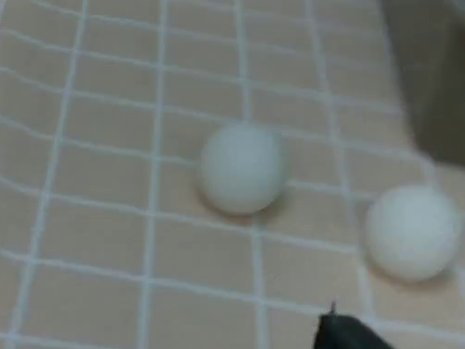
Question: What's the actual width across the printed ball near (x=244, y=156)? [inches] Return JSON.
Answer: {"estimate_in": 1.5}

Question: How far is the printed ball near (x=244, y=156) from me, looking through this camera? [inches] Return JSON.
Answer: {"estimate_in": 13.9}

